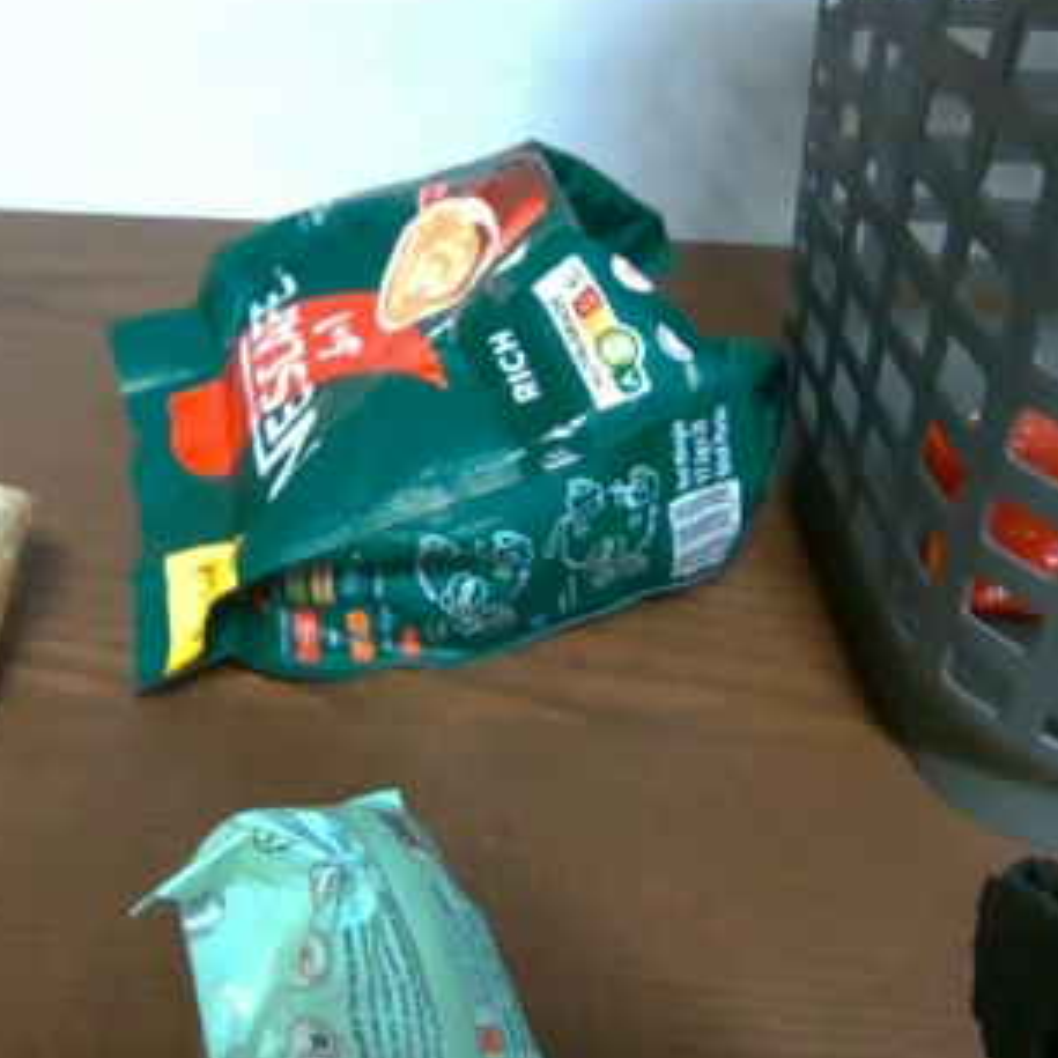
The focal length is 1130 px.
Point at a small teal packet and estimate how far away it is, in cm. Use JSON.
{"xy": [369, 1042], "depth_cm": 20.1}
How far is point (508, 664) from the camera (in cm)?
34.4
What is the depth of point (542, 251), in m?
0.33
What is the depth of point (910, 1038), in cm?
25.2
